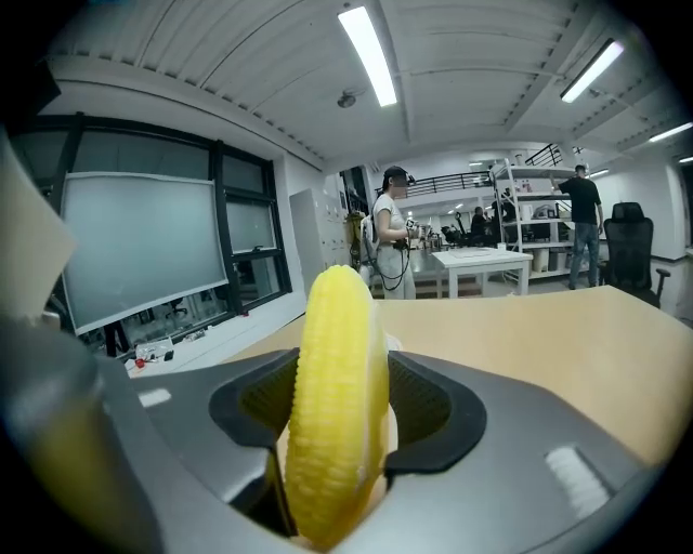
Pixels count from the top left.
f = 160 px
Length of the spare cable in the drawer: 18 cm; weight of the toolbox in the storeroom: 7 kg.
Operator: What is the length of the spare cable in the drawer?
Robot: 18 cm
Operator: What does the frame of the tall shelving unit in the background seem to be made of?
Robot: The shelving frame seems to be made of metal.
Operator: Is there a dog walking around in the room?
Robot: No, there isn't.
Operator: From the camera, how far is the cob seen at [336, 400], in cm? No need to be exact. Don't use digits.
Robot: seven centimetres
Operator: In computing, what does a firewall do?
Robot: A firewall monitors network traffic and blocks connections that its rules don't allow.
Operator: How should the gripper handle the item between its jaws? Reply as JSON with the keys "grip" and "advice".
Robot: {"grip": "gentle but secure", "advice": "Hold it around the middle and avoid squeezing hard enough to crush the kernels."}
